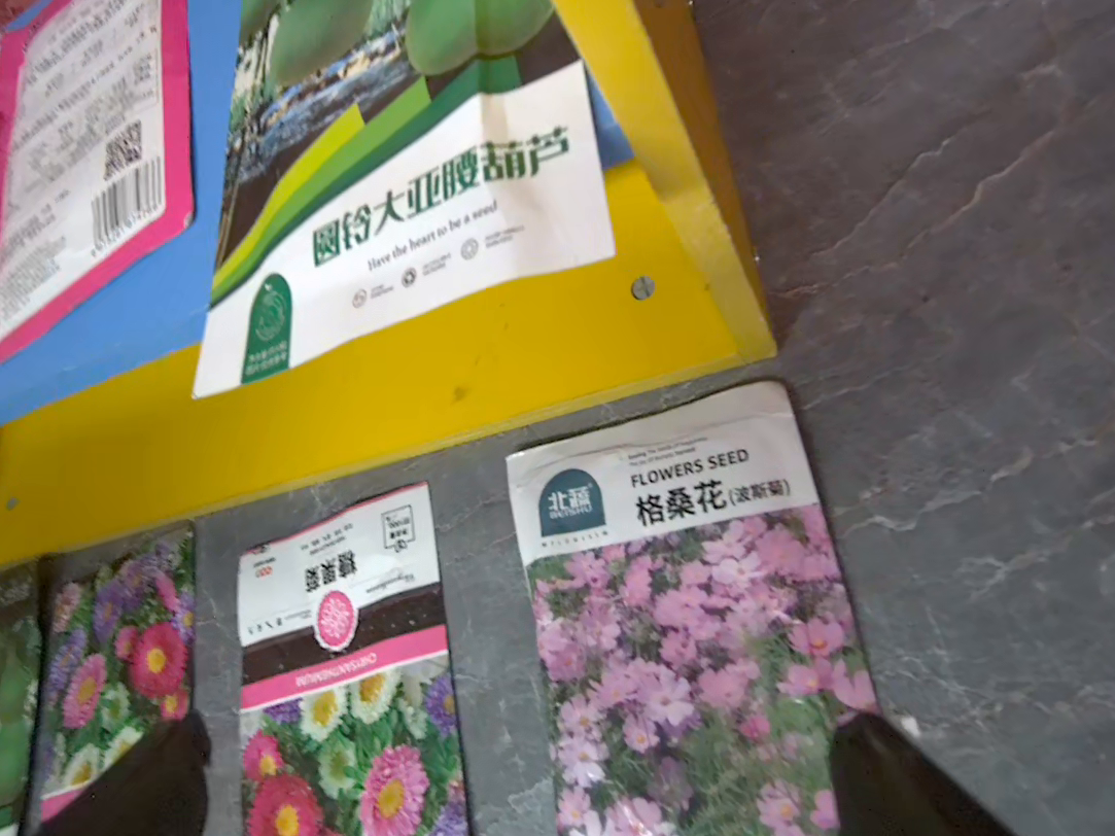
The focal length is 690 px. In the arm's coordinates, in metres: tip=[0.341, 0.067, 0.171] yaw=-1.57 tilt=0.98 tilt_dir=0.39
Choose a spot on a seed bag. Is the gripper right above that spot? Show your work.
Seed bag: pixel (700, 655)
Going straight down, the gripper lands at: (746, 722)
Gap right in the picture ≈ -0.013 m
Gap up in the picture ≈ 0.019 m
Picture right, in the arm's axes = (cos(yaw), sin(yaw)) = (cos(-1.57), sin(-1.57)) = (0.001, -1.000)
Picture up, in the arm's axes = (-sin(yaw), cos(yaw)) = (1.000, 0.001)
Move = gap right × picture right + gap up × picture up = -0.013 × (0.001, -1.000) + 0.019 × (1.000, 0.001) = (0.019, 0.013) m
New position = tip + move = (0.341, 0.067) + (0.019, 0.013) = (0.360, 0.080) m
Distance to move = √(0.019² + 0.013²) = 0.023 m
Lined up (within 0.02 m)? 0.023 ≥ 0.02, so no
